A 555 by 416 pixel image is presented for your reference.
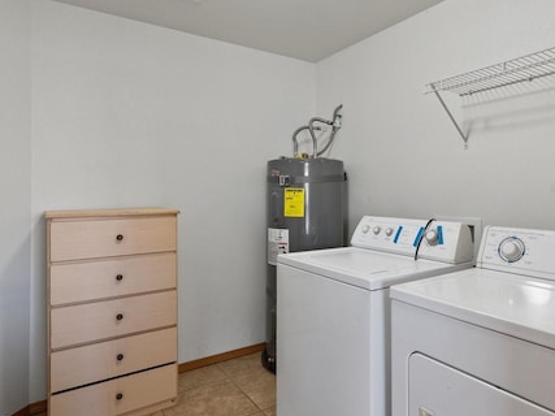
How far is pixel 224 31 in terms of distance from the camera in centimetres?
246

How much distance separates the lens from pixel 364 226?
6.73ft

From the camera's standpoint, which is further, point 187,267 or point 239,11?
point 187,267

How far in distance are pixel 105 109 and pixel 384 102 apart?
5.68 feet

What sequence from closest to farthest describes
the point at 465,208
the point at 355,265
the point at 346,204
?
the point at 355,265
the point at 465,208
the point at 346,204

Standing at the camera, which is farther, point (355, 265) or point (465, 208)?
point (465, 208)

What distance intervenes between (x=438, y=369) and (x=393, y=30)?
6.71ft

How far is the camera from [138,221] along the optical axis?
6.57 ft

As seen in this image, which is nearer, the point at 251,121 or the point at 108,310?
the point at 108,310

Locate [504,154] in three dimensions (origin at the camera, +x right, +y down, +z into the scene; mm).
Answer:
(1112, -264, 1674)

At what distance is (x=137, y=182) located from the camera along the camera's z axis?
2376 mm

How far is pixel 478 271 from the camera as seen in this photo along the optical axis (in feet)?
4.64

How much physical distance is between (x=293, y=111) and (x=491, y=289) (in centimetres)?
214

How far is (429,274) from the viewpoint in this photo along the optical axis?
4.67ft

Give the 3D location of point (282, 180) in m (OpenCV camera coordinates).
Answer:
(0.05, -0.19, 2.44)

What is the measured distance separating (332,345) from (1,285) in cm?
171

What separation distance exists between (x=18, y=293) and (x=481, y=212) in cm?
244

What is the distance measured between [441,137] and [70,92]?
213 cm

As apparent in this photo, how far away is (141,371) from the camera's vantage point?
2042 mm

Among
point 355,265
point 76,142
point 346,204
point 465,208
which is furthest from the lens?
point 346,204

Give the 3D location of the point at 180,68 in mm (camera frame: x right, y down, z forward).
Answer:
(-638, -937, 2492)

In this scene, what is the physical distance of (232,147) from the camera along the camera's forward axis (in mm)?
2685

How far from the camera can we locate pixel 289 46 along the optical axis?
2665mm
